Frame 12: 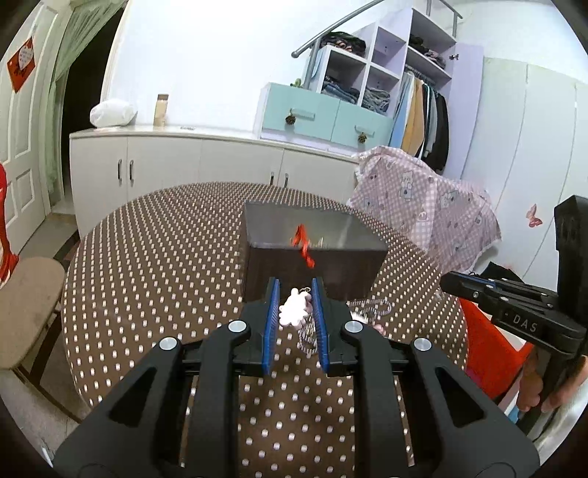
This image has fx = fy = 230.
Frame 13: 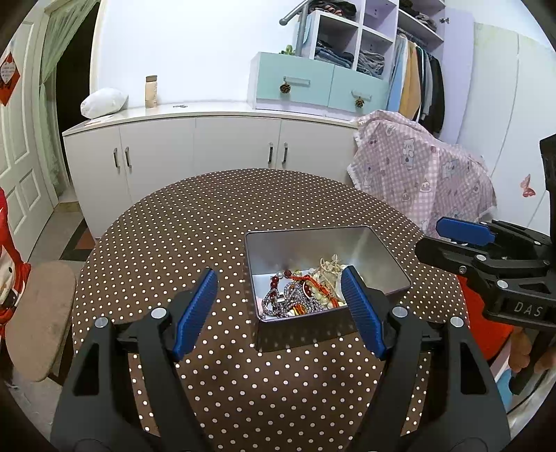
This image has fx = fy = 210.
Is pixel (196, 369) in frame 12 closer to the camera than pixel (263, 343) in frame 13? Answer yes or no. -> Yes
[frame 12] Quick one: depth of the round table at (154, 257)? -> Approximately 8.7in
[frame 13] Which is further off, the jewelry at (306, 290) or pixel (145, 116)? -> Pixel (145, 116)
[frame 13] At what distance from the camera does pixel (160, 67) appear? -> Approximately 36.5in
